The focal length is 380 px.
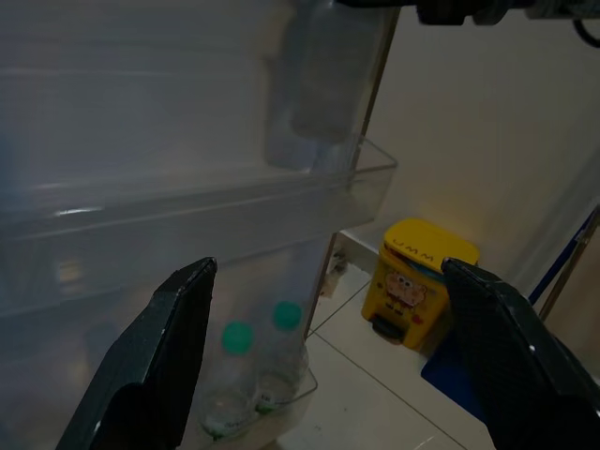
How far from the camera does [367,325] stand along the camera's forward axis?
1123 millimetres

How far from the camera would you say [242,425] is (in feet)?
1.426

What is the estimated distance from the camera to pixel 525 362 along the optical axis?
0.072 meters

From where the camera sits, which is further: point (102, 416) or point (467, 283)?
point (467, 283)

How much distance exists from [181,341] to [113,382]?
0.017 metres

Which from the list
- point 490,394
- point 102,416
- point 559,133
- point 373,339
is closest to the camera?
point 102,416

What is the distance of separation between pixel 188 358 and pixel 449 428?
1.033 meters

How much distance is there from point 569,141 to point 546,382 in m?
0.992

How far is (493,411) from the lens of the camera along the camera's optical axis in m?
0.080

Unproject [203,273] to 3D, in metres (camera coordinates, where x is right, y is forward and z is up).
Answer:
(-0.026, 0.099, -0.012)

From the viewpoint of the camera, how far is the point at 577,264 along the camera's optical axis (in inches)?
36.31

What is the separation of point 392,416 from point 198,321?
96.8 centimetres

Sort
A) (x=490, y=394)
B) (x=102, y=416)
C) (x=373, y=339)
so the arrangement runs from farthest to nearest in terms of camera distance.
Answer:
(x=373, y=339) > (x=490, y=394) > (x=102, y=416)

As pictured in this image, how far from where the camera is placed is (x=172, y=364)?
0.075 m

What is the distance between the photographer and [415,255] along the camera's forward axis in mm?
945

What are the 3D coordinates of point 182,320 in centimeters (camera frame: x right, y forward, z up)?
(-2.6, 8.2, -2.0)

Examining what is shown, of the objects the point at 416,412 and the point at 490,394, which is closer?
the point at 490,394

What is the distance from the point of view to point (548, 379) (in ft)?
0.218

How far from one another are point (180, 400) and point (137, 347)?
0.058 feet

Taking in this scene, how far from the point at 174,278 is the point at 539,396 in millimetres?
81

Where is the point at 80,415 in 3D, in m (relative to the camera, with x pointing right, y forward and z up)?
(-0.037, 0.062, -0.031)

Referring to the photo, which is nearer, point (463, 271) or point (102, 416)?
point (102, 416)

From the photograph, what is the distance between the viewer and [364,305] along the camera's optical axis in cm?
112.8
